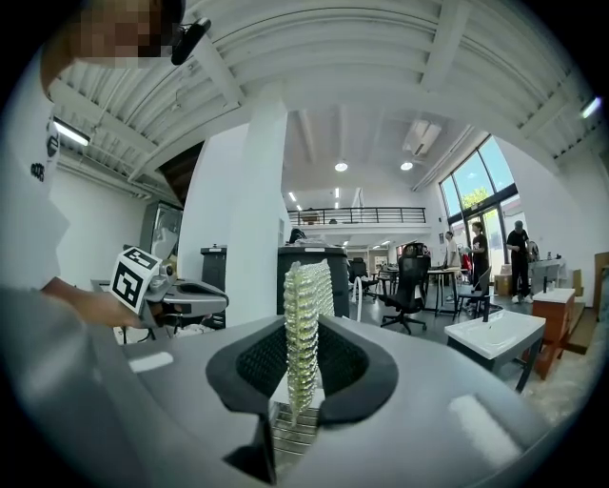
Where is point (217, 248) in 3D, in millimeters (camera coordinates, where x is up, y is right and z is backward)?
(-37, -676, -1013)

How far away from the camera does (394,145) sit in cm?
406.1

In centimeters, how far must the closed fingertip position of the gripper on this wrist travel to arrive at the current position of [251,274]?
64.4

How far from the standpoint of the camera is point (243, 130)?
1248 mm

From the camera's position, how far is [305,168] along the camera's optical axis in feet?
18.630

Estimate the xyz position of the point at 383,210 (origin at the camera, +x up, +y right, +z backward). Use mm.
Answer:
(1411, 3312, -5558)

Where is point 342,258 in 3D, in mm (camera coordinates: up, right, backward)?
(-105, 258, -968)

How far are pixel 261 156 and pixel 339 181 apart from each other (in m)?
5.646

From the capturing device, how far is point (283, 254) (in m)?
0.937

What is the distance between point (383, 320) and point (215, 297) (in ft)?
7.749

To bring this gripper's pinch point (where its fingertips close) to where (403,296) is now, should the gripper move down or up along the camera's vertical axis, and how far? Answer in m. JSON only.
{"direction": "down", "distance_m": 0.578}

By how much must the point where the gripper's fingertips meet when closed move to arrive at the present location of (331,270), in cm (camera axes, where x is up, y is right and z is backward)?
(-12.6, 18.7, -83.4)

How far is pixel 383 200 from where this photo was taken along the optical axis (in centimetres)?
554.7

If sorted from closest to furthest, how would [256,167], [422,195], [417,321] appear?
[256,167] < [417,321] < [422,195]

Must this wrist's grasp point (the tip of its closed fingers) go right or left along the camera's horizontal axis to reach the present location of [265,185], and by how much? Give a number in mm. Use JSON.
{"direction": "left", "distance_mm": 217}

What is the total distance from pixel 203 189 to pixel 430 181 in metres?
7.289

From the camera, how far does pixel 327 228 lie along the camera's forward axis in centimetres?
598.2

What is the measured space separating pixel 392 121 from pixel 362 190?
115.65 inches

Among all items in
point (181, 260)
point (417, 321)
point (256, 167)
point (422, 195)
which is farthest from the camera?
point (422, 195)

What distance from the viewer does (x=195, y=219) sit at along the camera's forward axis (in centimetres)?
112.6

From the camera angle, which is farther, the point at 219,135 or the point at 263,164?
the point at 219,135

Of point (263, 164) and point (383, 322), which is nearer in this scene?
point (263, 164)

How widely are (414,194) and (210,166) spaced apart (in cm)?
725.8

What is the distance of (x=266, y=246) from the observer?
77.6 centimetres

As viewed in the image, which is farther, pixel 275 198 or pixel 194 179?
pixel 194 179

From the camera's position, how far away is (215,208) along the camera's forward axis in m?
1.172

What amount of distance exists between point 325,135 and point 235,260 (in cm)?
527.1
